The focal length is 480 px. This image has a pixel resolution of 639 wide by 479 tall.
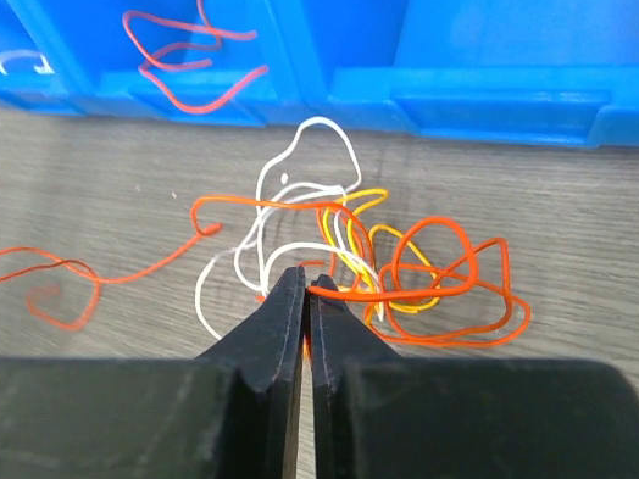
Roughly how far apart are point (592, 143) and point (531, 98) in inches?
1.32

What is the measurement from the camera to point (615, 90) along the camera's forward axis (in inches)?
5.76

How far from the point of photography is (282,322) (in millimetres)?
101

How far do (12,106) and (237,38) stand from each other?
186mm

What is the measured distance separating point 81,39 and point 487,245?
0.768 feet

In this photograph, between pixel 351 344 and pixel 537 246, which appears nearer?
pixel 351 344

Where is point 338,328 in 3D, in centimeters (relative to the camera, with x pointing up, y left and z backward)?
(-1.8, -0.4, -9.8)

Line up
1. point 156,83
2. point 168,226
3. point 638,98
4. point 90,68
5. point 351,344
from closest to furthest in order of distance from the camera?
1. point 351,344
2. point 638,98
3. point 156,83
4. point 90,68
5. point 168,226

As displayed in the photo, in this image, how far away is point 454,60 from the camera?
9.02 inches

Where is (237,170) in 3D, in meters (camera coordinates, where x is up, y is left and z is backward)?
(0.041, 0.048, -0.280)

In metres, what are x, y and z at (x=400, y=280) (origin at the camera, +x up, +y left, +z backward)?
(-0.019, -0.037, -0.222)

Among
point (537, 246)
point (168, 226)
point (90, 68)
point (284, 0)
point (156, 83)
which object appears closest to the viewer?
point (284, 0)

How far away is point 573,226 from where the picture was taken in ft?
0.637

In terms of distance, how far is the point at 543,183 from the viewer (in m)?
0.203

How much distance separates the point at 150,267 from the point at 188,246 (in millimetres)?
31

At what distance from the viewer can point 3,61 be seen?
35.3 cm

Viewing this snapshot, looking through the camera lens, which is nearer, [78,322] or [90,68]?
[90,68]

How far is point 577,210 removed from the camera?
19.5 cm

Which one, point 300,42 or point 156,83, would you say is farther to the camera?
point 156,83

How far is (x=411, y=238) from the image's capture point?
223mm

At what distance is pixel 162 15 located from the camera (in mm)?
294

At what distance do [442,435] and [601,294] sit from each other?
0.184 meters

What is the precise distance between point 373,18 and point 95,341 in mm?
252
